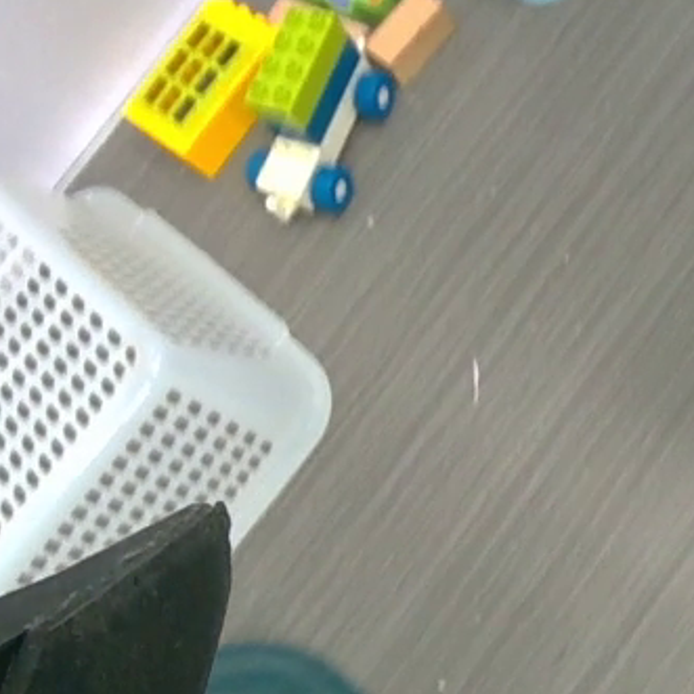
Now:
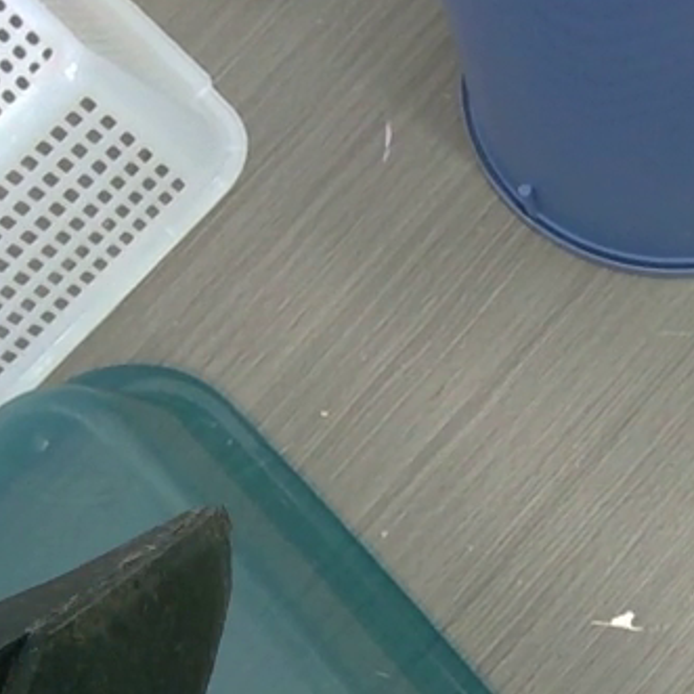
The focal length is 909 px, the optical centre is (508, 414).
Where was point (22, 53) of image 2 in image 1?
[104, 354]
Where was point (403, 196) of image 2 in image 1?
[499, 438]
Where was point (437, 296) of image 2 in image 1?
[547, 547]
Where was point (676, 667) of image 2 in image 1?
out of view
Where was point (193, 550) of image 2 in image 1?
on the gripper
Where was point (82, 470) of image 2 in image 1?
out of view
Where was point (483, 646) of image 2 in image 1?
out of view
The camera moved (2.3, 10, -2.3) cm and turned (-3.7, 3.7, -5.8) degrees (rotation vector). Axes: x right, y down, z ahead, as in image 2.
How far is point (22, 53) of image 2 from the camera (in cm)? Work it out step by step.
Same point in image 1: (104, 354)
Lens distortion: small
Corrected for the turn = (104, 354) rotated by (3.7, -3.7, 5.8) degrees = (40, 247)
Parallax in y = 247 - 53 = 194 px
Pixels from centre = 247 - 414 = -167 px
Depth = (focal length · move down - pixels from centre · move ahead) / parallax = (909 · 10 - (-167) · (-2.3)) / 194 = (9090 - 384.1) / 194 = 8705.9 / 194 = 44.9 cm
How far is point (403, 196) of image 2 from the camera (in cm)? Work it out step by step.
Same point in image 1: (499, 438)
Lens distortion: small
Corrected for the turn = (499, 438) rotated by (3.7, -3.7, 5.8) degrees = (441, 375)
Parallax in y = 375 - 196 = 179 px
Pixels from centre = 375 - 414 = -39 px
Depth = (focal length · move down - pixels from centre · move ahead) / parallax = (909 · 10 - (-39) · (-2.3)) / 179 = (9090 - 89.7) / 179 = 9000.3 / 179 = 50.3 cm
